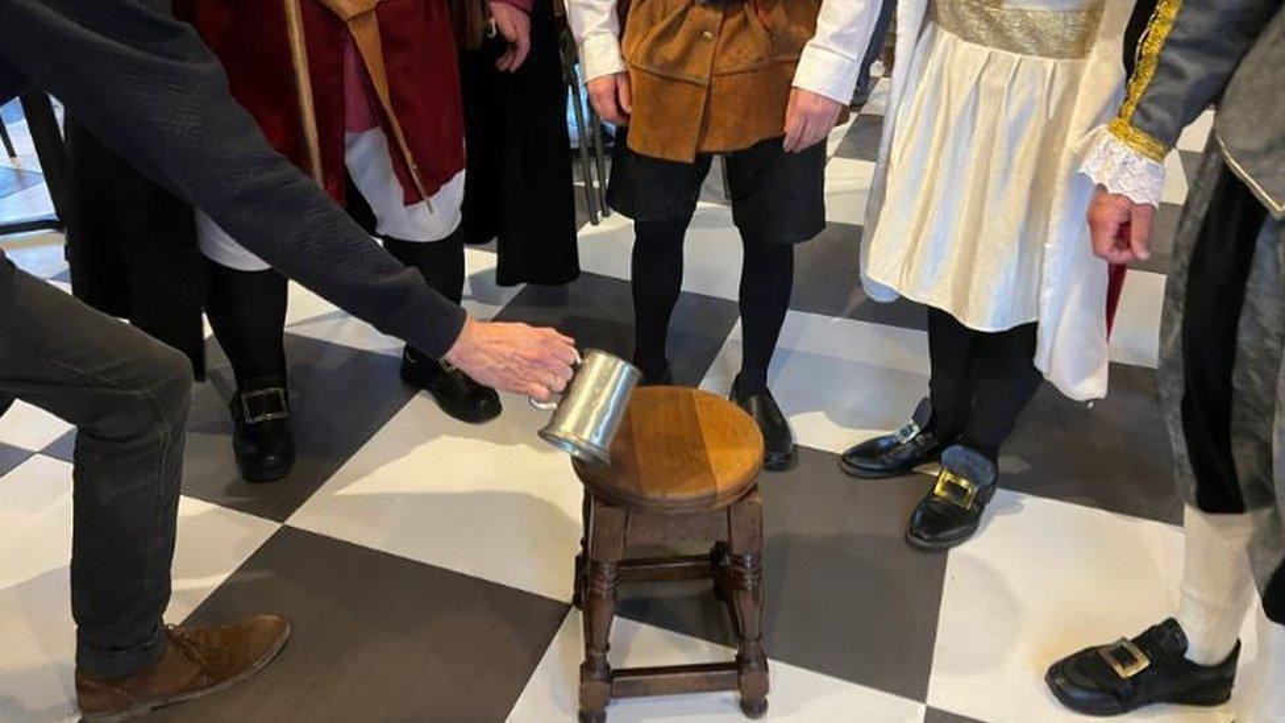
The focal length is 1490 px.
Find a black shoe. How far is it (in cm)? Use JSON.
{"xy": [1140, 674], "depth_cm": 213.3}
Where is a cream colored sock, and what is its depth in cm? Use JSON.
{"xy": [1214, 584], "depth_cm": 203.1}
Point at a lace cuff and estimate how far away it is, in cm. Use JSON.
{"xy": [1121, 167], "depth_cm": 190.9}
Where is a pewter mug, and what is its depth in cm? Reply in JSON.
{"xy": [591, 407], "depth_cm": 188.0}
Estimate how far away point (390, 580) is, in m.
2.380
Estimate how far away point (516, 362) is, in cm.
183.5
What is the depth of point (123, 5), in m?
1.658
